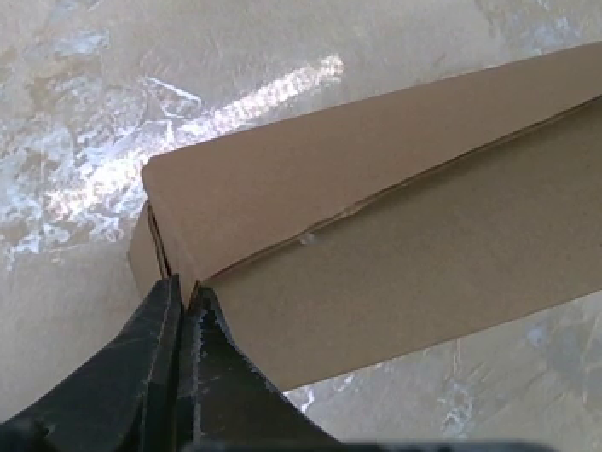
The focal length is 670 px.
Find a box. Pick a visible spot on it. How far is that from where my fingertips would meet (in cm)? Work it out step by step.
Where the fingertips would meet: at (185, 301), depth: about 14.8 cm
Box: at (384, 227), depth: about 17.3 cm
Forward = object depth - fingertip depth = 17.3 - 14.8 = 2.5 cm
Right of the fingertips: about 5.0 cm
Down from the fingertips: about -1.5 cm
Distance = sqrt(forward^2 + right^2 + down^2) = sqrt(2.5^2 + 5.0^2 + (-1.5)^2) = 5.8 cm
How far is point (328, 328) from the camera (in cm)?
17.0
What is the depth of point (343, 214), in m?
0.158
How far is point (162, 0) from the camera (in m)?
0.255
